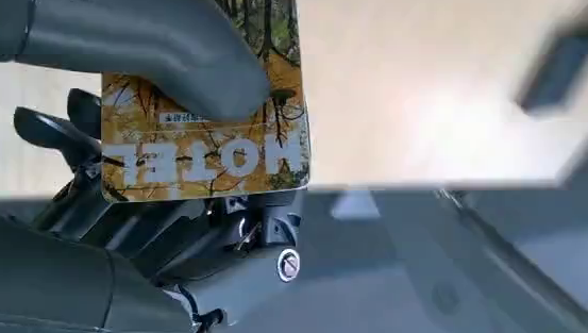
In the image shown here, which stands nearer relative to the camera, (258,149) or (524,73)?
(258,149)

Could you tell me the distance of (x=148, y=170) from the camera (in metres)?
0.110

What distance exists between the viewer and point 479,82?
1.225 ft

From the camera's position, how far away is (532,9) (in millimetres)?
351

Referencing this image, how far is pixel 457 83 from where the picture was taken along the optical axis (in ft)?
1.178

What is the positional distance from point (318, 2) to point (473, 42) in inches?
5.85

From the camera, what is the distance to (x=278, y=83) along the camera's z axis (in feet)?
0.382

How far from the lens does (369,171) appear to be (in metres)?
0.369

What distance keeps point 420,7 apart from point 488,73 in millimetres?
113

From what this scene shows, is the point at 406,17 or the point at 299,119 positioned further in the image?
the point at 406,17

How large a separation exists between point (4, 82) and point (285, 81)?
15.4 centimetres

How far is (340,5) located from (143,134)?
0.177 m

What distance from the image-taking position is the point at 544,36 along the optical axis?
1.246ft

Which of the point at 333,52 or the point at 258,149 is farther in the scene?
the point at 333,52

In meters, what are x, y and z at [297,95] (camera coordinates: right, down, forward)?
(0.001, -0.018, 0.117)

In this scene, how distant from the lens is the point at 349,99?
0.999 ft

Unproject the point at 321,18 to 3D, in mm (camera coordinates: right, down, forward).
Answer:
(15, -81, 253)

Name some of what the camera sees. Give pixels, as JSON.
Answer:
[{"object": "hotel key card", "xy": [205, 154]}]
